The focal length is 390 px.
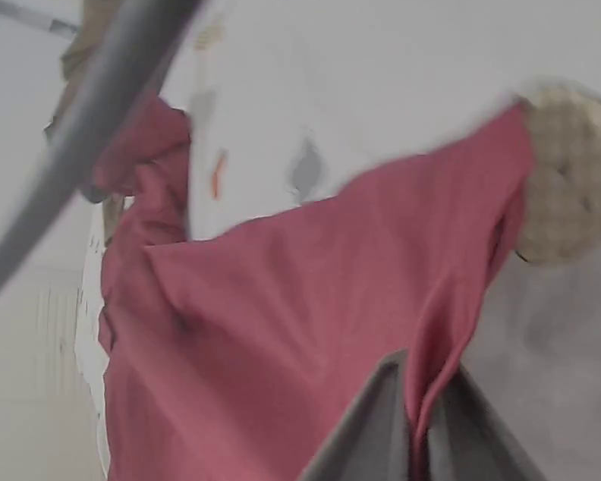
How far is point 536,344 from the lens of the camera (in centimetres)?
11.1

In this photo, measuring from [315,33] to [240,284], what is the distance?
6.69 inches

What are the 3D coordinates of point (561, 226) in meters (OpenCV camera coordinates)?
(0.080, -0.001, 0.105)

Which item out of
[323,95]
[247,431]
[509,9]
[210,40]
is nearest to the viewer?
[509,9]

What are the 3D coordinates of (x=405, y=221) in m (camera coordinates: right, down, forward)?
(0.038, -0.006, 0.142)

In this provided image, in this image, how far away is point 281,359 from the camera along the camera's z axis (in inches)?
7.92

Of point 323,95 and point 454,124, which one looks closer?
point 454,124

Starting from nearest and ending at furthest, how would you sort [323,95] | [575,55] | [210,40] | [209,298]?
[575,55] → [323,95] → [209,298] → [210,40]

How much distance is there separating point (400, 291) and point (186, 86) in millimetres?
469

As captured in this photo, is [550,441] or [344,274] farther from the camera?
[344,274]

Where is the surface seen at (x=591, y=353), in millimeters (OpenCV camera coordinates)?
(82, 38, 96)

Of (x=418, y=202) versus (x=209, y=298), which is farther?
(x=209, y=298)

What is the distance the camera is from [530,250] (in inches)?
4.49

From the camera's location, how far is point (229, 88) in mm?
375

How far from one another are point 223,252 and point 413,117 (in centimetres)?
14.6

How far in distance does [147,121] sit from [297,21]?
194 millimetres

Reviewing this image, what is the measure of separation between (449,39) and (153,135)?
0.327m

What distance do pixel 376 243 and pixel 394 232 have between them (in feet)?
0.036

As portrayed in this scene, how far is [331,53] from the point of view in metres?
0.226

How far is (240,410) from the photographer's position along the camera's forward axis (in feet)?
0.704

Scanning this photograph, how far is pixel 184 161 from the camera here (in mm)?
408

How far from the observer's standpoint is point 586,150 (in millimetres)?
97

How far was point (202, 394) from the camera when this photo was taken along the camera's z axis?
0.235 m
